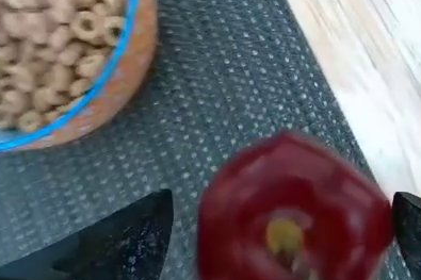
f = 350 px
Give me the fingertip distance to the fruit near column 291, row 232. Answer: 0.013 m
